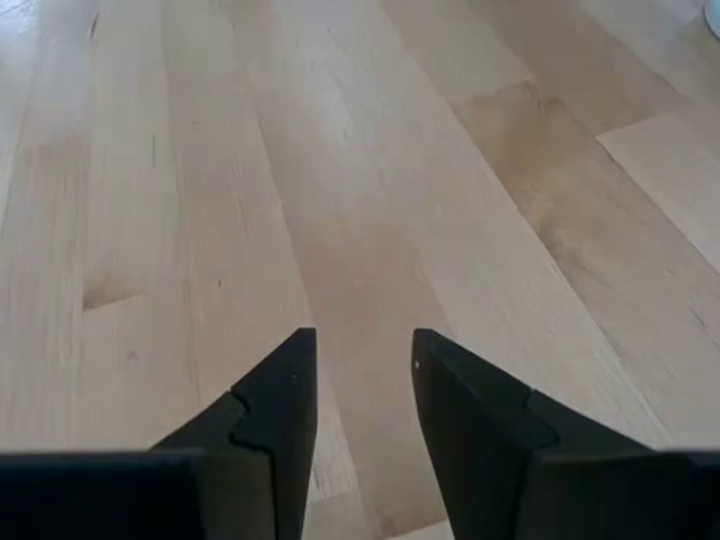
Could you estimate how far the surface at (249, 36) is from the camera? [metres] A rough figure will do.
~0.31 metres
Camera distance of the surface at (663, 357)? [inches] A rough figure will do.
~6 inches
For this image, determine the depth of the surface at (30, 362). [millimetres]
~188 millimetres
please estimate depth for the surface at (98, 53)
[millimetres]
~318 millimetres
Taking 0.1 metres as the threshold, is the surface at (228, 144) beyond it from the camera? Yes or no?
yes
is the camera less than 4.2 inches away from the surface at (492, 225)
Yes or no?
no
